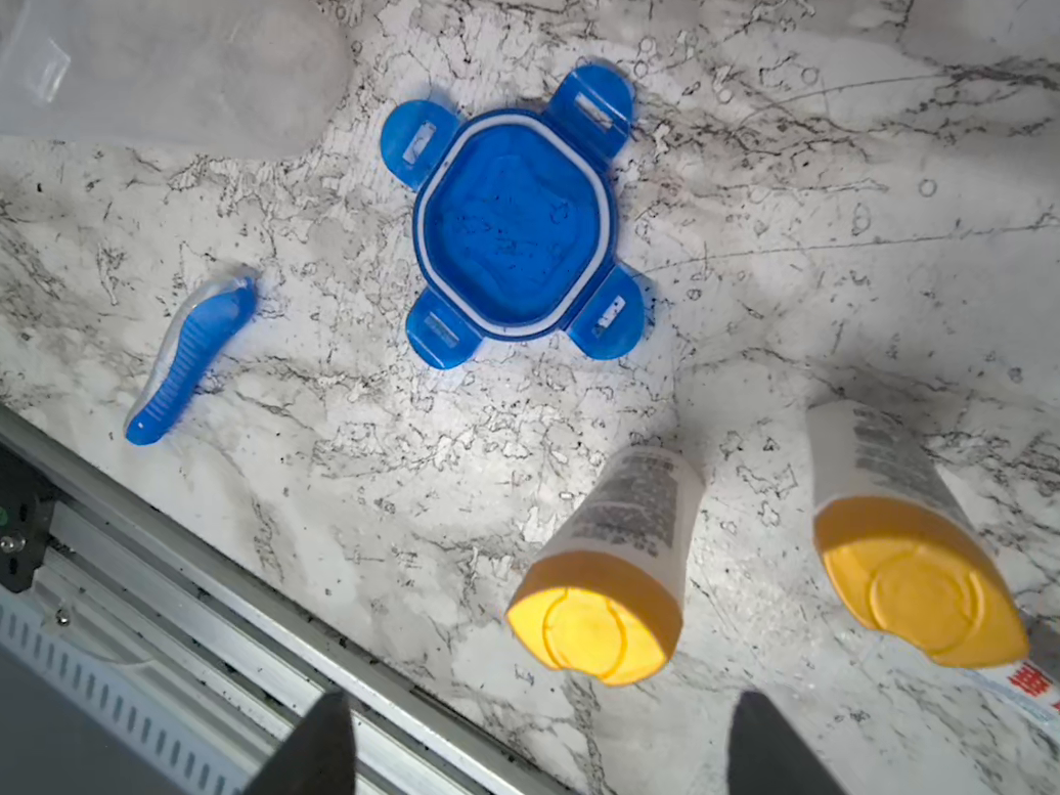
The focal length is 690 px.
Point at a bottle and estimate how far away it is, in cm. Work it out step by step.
Location: (600, 571)
Edge pixels: (547, 541), (685, 581)
Span in pixels = √((685 − 547)² + (581 − 541)²) = 144 px
Real span ≈ 3.8 cm
Depth = focal length × real span / span in pixels = 690 × 3.8 / 144 = 18.2 cm
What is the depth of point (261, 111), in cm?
26.9
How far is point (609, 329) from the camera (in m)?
0.269
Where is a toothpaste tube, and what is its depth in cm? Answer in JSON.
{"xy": [1055, 709], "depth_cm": 22.5}
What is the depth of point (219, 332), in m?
0.325
